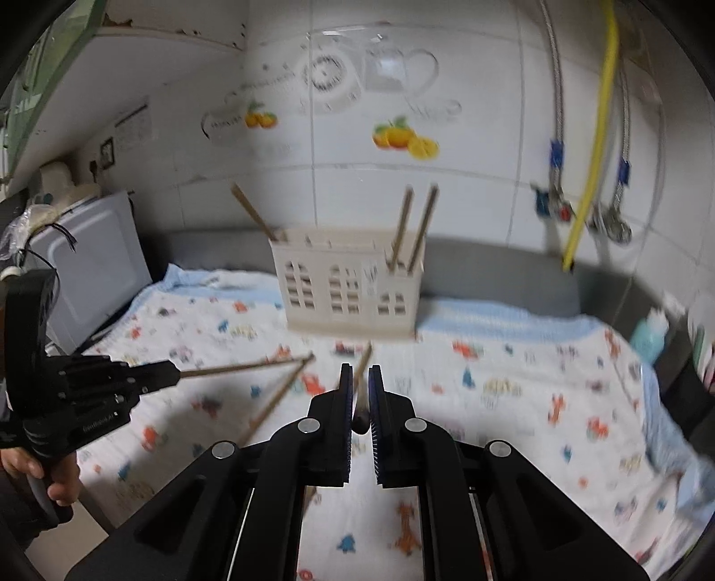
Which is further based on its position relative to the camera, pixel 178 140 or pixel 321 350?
pixel 178 140

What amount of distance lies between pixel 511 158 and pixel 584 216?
158mm

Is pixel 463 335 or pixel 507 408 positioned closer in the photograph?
pixel 507 408

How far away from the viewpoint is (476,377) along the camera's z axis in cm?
32.3

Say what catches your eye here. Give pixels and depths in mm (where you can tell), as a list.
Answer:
- white appliance (90, 268)
- yellow hose (599, 135)
- cream utensil holder (349, 291): 348 mm

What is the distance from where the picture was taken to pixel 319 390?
31.6 centimetres

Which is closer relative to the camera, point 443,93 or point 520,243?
point 443,93

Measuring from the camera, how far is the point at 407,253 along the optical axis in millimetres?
350

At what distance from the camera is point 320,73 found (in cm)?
31.4

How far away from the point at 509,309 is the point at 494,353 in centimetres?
12.0

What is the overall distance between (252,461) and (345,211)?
42.6cm

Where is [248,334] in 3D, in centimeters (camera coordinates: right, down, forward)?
(-16.7, 4.6, 40.0)

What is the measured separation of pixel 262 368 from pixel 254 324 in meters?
0.102

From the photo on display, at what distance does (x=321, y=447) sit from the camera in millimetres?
71

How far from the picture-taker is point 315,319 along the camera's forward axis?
0.386 m

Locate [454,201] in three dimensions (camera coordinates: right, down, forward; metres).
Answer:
(0.154, -0.161, 0.393)

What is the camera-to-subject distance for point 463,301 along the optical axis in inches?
17.66

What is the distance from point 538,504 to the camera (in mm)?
44
